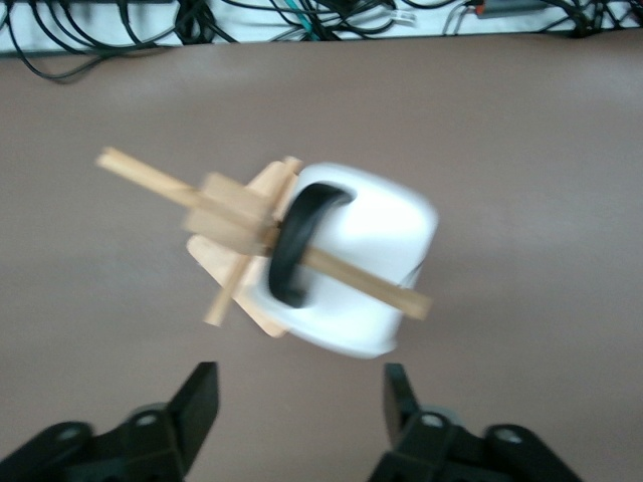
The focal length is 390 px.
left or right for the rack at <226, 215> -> Going by the photo, left.
